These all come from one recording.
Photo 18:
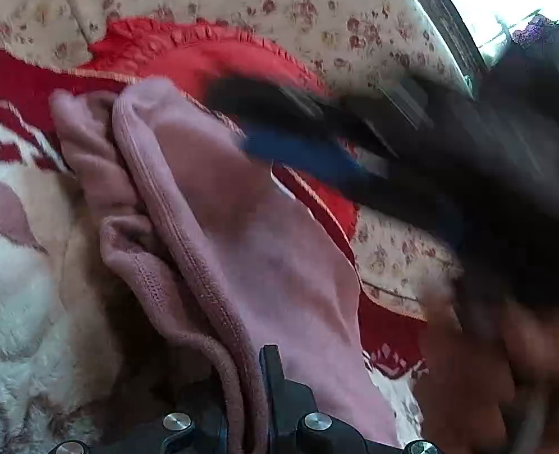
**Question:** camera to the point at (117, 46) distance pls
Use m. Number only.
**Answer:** 0.300

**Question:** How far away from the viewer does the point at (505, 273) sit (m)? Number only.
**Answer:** 0.101

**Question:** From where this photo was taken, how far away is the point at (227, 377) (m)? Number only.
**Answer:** 0.093

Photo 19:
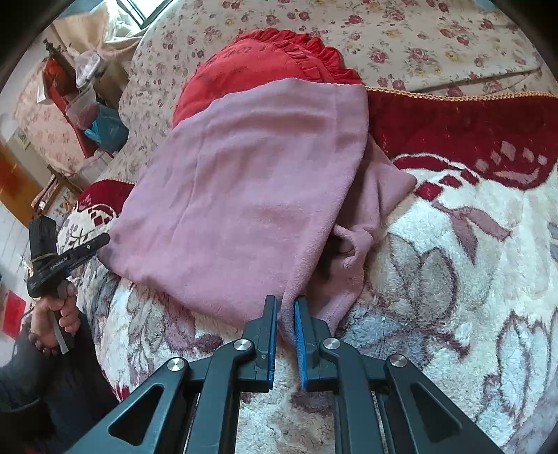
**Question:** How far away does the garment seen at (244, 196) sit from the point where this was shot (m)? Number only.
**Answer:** 0.186

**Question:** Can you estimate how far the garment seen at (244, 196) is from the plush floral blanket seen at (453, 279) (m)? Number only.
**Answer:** 0.179

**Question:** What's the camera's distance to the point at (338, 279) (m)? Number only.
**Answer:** 0.131

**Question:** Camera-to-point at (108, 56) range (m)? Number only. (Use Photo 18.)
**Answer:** 0.297

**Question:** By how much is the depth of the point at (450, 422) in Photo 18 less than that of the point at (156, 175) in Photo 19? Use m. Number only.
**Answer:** 0.163

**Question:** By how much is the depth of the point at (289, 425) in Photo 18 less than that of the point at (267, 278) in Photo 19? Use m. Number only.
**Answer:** 0.060

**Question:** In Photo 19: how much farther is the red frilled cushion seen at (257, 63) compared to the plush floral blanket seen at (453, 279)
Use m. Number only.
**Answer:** 0.110

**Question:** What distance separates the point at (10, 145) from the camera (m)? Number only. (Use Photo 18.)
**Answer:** 0.164

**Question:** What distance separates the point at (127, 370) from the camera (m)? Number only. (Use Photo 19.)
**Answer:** 0.170

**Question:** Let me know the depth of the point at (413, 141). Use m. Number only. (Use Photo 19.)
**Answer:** 0.187

